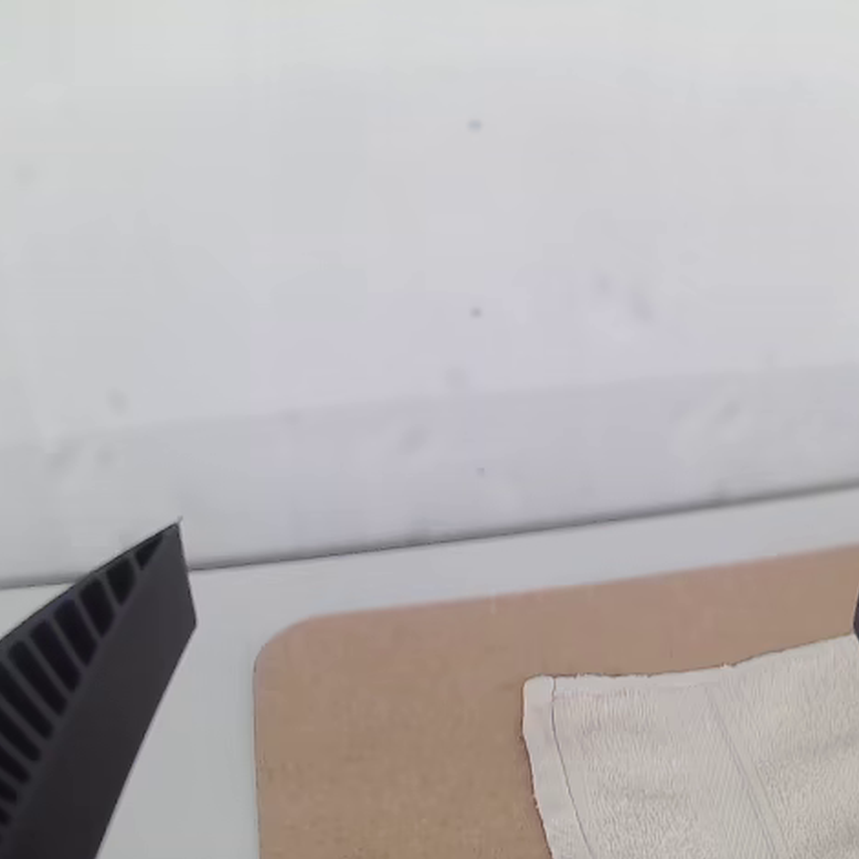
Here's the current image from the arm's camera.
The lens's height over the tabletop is 31.5cm.
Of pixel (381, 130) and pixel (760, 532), pixel (760, 532) is lower.
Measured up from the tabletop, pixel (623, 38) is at 21.4cm.
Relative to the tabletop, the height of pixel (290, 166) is 13.6cm.
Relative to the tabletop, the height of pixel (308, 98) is 18.4cm.
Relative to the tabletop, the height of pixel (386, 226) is 8.5cm.
